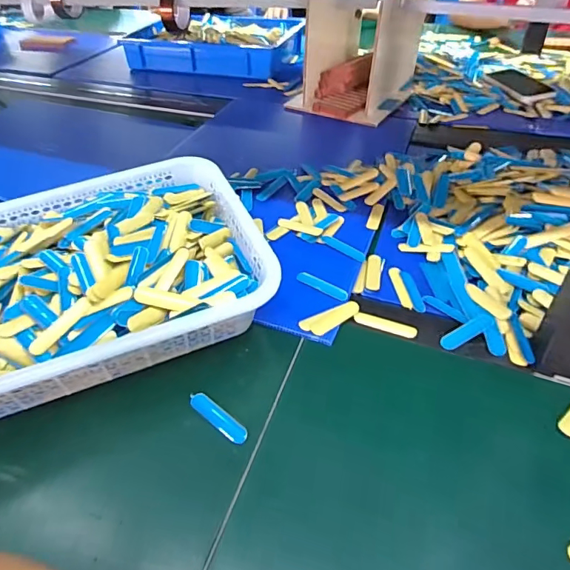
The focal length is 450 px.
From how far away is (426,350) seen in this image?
470 millimetres

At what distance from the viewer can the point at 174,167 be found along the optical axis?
0.562 m

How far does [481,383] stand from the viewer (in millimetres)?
445

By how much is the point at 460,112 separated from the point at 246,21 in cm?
70.7

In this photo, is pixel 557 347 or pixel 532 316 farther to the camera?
pixel 532 316

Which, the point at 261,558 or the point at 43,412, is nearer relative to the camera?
the point at 261,558

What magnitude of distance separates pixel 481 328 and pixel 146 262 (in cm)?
34.2

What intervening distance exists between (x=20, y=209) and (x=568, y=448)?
1.963 ft

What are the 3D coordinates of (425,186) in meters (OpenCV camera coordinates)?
(0.195, -0.142, 0.643)

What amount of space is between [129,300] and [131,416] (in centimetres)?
10.4

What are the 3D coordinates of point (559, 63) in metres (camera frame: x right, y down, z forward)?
(0.612, -0.501, 1.019)

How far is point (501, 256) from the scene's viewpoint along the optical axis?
0.543m

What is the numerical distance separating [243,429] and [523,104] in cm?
84.5

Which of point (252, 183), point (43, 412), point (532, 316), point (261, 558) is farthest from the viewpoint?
point (252, 183)

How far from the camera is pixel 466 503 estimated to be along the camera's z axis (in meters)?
0.374

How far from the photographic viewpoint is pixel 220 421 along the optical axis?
1.350ft

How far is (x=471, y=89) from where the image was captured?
93.6 cm

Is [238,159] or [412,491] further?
[238,159]

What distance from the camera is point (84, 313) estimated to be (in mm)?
397

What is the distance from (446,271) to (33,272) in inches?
17.63

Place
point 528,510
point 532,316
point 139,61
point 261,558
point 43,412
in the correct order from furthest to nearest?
point 139,61, point 532,316, point 43,412, point 528,510, point 261,558

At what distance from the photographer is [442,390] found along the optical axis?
0.441 m

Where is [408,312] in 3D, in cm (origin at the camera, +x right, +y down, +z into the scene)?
(13.1, 2.6, 50.8)
